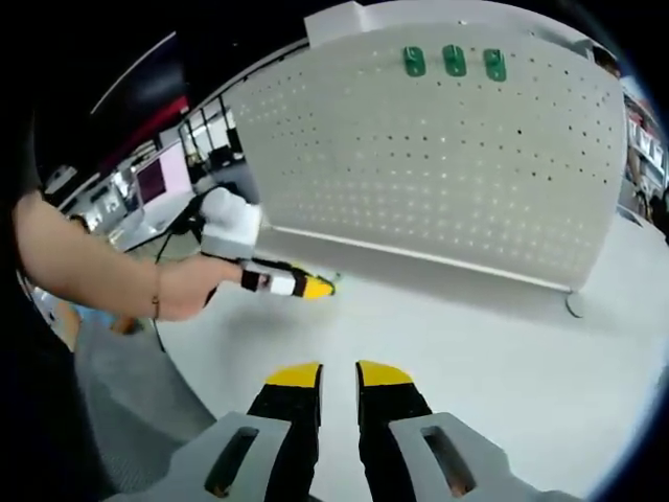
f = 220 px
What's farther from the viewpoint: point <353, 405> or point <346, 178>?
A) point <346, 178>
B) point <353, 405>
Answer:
A
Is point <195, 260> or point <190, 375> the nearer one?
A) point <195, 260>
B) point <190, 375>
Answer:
A
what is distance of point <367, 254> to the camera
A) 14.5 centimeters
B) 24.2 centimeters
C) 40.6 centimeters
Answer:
C
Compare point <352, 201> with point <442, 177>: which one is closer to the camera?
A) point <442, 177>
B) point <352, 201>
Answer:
A
